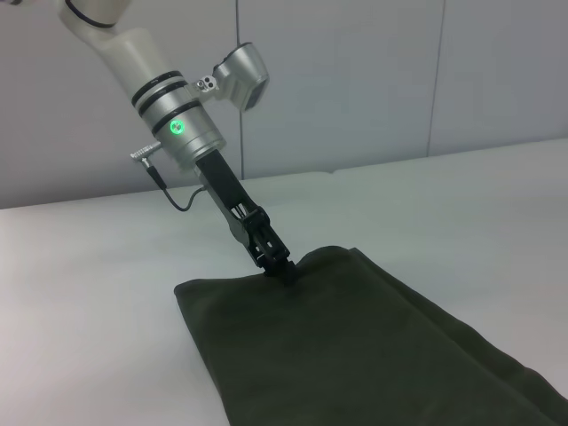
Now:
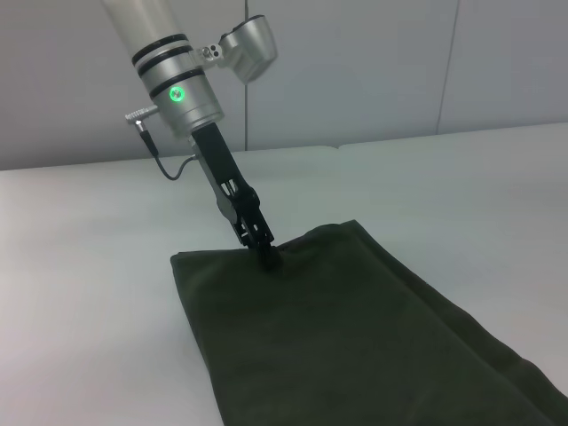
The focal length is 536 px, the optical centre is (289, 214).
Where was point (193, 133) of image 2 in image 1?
[197, 162]
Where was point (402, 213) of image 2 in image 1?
[399, 233]
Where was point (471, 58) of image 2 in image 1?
[457, 81]
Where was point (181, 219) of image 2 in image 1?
[184, 249]
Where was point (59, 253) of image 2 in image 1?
[66, 287]
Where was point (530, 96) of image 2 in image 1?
[516, 115]
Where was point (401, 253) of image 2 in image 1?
[401, 271]
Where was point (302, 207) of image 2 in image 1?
[301, 231]
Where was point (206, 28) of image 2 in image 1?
[200, 64]
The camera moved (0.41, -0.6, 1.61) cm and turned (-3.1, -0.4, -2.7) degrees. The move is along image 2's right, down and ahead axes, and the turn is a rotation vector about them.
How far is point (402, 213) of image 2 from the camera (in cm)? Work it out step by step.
Same point in image 1: (399, 233)
Lens distortion: small
With the camera's turn undone = (399, 233) rotated by (3.1, 0.4, 2.7) degrees = (402, 209)
Shift in y = 209 - 213 = -4 px, too small to triangulate
Estimated depth ≈ 71.2 cm
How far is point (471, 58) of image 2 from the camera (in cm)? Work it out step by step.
Same point in image 1: (457, 81)
Lens distortion: small
With the camera's turn undone = (457, 81) rotated by (3.1, 0.4, 2.7) degrees = (471, 58)
Shift in x = 471 - 471 = 0 px, too small to triangulate
Estimated depth ≈ 100.3 cm
